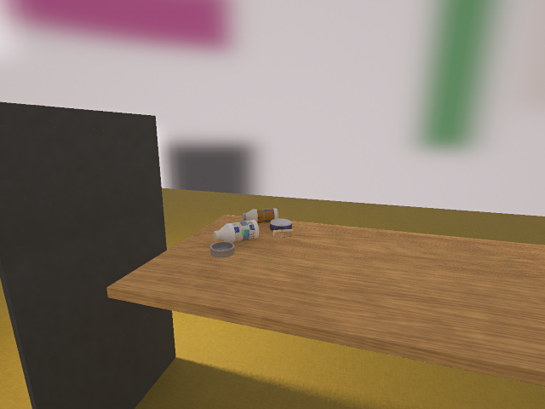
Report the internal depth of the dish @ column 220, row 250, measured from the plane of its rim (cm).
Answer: 2 centimeters
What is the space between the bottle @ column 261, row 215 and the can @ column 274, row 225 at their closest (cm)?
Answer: 3 centimeters
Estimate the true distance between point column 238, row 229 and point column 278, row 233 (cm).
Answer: 16 centimeters
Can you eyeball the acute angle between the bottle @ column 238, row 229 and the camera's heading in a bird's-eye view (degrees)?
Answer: 62 deg
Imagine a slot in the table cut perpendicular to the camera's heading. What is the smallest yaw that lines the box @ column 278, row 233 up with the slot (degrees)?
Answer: 12 deg
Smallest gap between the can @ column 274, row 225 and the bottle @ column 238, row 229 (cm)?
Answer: 8 centimeters
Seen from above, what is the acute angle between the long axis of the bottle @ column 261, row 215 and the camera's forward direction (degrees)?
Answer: 79 deg
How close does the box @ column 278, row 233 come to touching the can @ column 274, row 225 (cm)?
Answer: 1 centimeter
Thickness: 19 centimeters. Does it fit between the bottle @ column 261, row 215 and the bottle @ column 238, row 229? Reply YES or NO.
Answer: NO
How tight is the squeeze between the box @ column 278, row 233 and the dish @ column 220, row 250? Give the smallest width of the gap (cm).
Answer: 17 centimeters
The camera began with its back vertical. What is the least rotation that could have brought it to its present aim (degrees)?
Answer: 14 deg
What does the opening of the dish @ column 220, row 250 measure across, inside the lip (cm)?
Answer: 7 centimeters
